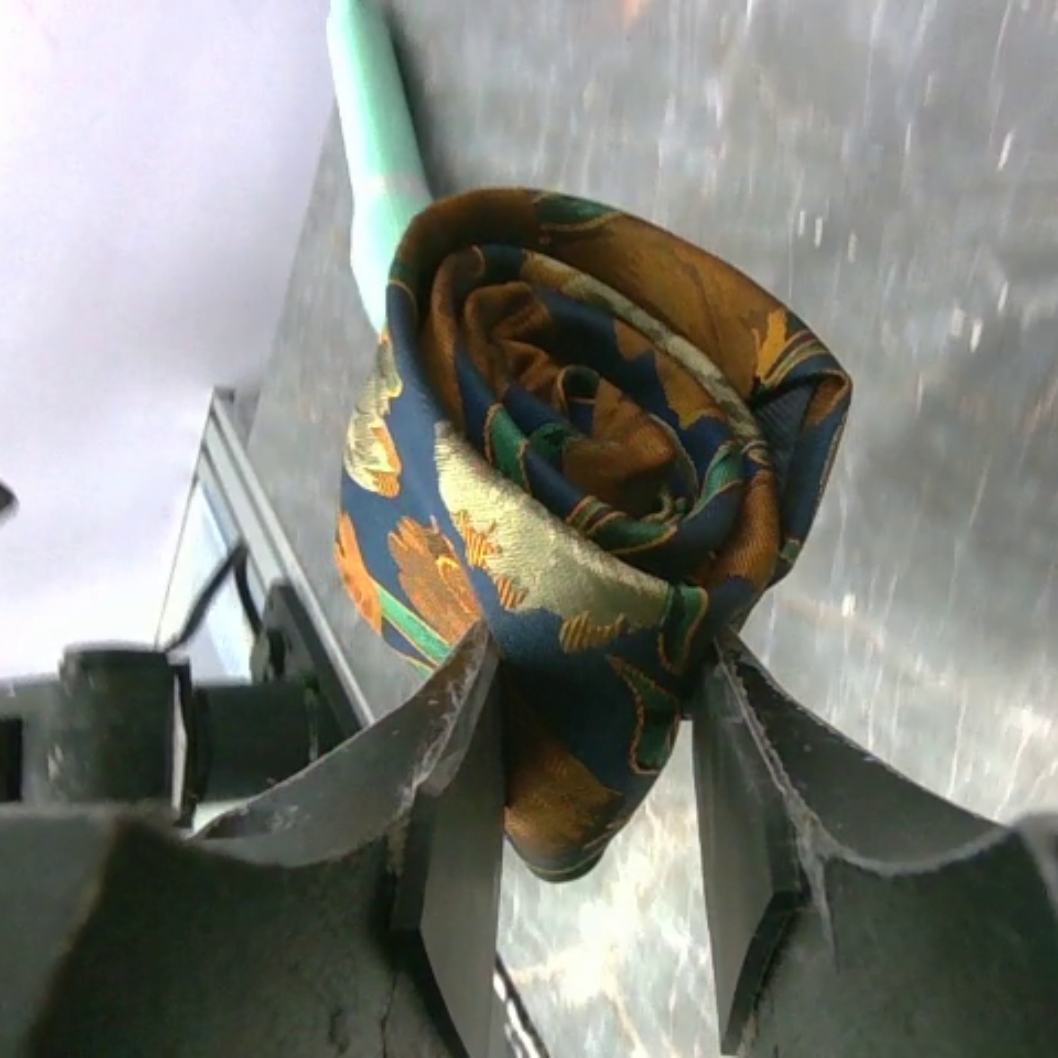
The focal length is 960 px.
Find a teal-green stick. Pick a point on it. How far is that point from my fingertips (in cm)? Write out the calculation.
Where the fingertips would meet: at (604, 639), depth ≈ 15.0 cm
Teal-green stick: at (369, 87), depth ≈ 44.7 cm
Ahead = object depth - fingertip depth = 44.7 - 15.0 = 29.7 cm
Right of the fingertips ≈ -11.4 cm
Down from the fingertips ≈ -22.6 cm
Straight-line distance = sqrt(ahead^2 + right^2 + down^2) = sqrt(29.7^2 + (-11.4)^2 + (-22.6)^2) = 39.0 cm
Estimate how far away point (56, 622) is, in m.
0.739
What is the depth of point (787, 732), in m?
0.097
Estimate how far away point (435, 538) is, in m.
0.132
